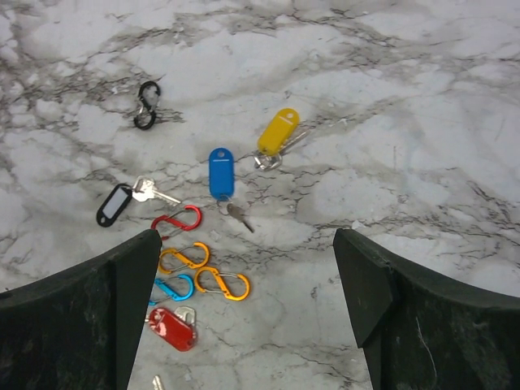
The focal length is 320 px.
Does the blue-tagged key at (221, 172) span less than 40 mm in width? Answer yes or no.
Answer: yes
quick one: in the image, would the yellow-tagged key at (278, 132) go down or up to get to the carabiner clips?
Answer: down
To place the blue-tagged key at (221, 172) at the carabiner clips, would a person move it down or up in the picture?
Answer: down
